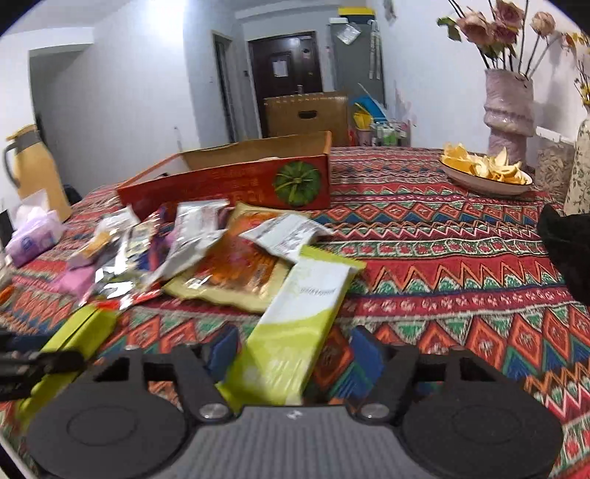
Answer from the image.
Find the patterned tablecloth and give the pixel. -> 461,280
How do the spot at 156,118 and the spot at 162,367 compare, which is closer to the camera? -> the spot at 162,367
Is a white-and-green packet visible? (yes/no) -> yes
